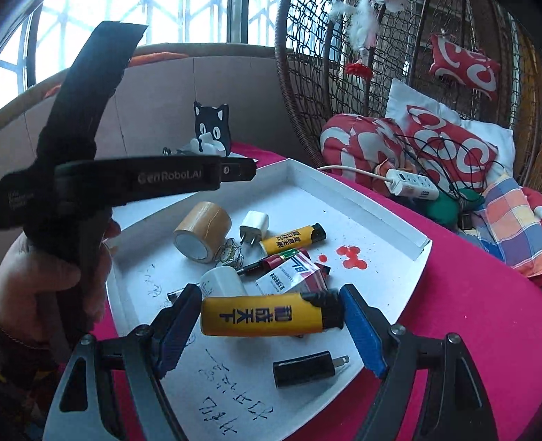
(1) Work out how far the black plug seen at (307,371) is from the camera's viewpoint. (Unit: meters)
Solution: 0.12
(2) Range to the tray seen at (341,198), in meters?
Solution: 0.30
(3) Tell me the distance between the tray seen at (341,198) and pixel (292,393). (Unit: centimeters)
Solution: 25
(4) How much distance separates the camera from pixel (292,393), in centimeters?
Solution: 13
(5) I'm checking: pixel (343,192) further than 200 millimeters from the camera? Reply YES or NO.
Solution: YES
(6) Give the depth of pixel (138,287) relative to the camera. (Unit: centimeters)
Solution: 20
